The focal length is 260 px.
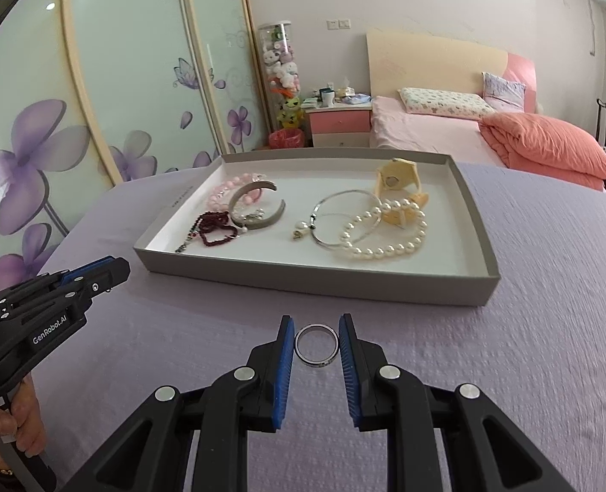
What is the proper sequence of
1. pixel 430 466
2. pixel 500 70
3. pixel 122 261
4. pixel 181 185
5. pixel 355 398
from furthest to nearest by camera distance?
1. pixel 500 70
2. pixel 181 185
3. pixel 122 261
4. pixel 355 398
5. pixel 430 466

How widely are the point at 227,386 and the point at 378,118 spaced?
166.8cm

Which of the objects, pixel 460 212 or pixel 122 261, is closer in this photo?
pixel 122 261

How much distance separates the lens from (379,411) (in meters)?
0.062

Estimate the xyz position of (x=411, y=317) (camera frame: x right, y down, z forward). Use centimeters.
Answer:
(7.8, 5.1, 17.3)

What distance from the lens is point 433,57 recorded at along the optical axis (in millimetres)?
1445

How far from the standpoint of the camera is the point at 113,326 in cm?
20.5

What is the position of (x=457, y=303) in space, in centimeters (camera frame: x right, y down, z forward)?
(11.3, 4.2, 16.7)

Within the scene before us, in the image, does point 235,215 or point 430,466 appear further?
point 235,215

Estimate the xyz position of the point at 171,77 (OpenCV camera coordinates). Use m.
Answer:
(-0.649, -0.827, 0.973)

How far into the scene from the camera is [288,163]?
352mm

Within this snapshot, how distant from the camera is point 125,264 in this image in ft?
0.555

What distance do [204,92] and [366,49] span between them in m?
1.277

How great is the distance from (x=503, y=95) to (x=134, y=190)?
2.323 meters

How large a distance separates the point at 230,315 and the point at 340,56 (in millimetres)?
2167

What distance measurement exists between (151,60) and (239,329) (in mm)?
1266

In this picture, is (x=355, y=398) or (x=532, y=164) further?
(x=532, y=164)

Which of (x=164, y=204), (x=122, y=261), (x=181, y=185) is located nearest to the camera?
(x=122, y=261)

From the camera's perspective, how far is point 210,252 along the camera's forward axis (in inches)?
10.16

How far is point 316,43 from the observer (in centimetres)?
162.8

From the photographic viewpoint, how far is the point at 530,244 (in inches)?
7.85

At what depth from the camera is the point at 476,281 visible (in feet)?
0.483
